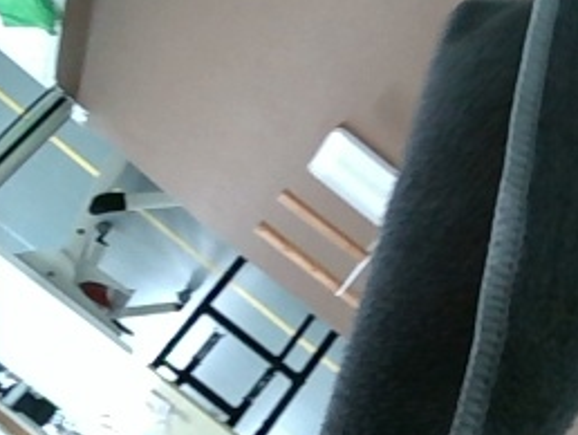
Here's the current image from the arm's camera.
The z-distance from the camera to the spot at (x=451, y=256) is 20 centimetres.
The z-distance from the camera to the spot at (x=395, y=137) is 95 centimetres.
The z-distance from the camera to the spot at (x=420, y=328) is 20 centimetres.
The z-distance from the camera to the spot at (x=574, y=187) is 18 centimetres.
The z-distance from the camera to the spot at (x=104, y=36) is 117 centimetres.
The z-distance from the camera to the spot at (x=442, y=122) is 21 centimetres.
